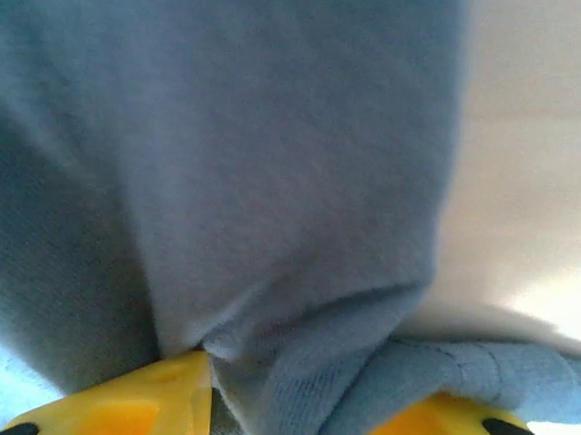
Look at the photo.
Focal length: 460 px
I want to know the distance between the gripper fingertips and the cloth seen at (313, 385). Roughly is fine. 0.03 m
